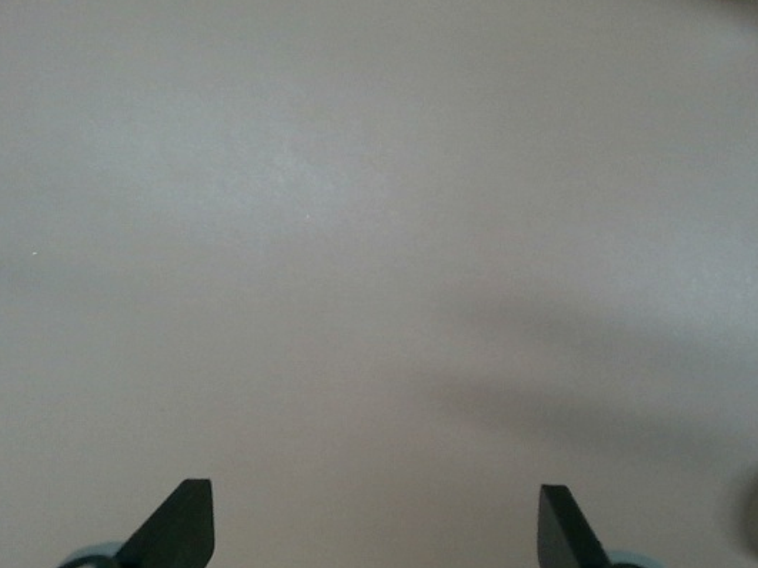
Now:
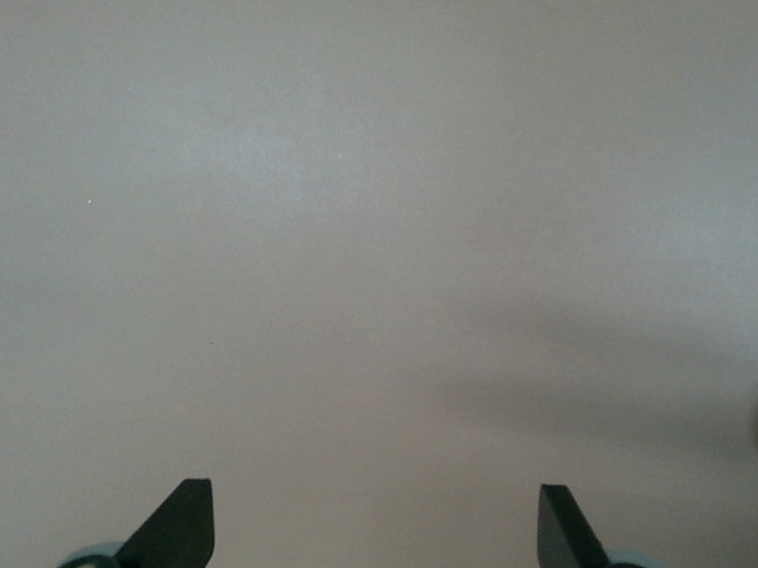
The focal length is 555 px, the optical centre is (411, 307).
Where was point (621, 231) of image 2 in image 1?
[605, 307]
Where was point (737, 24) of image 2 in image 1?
[731, 97]
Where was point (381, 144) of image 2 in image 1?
[353, 205]
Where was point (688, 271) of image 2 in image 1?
[675, 351]
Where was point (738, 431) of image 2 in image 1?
[723, 521]
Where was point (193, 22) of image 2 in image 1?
[155, 67]
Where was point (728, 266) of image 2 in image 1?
[717, 347]
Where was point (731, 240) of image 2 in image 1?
[720, 320]
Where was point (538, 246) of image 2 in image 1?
[517, 319]
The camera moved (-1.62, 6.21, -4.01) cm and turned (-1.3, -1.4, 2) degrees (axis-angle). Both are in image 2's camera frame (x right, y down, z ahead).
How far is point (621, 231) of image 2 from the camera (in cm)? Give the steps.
In image 1: (605, 307)
Lens distortion: small
Corrected for the turn = (605, 307) rotated by (1.3, 1.4, -2) degrees = (620, 287)
Disparity in y = 287 - 231 = 56 px
Pixels from centre = 287 - 307 = -20 px
Depth = (focal length × move down - pixels from centre × move ahead) / disparity = (555 × 6.21 - (-20) × (-4.01)) / 56 = (3446.55 - 80.2) / 56 = 3366.35 / 56 = 60.1 cm
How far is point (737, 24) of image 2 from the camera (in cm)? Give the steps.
In image 1: (731, 97)
Lens distortion: small
Corrected for the turn = (731, 97) rotated by (1.3, 1.4, -2) degrees = (744, 68)
Disparity in y = 68 - 24 = 44 px
Pixels from centre = 68 - 307 = -239 px
Depth = (focal length × move down - pixels from centre × move ahead) / disparity = (555 × 6.21 - (-239) × (-4.01)) / 44 = (3446.55 - 958.39) / 44 = 2488.16 / 44 = 56.5 cm
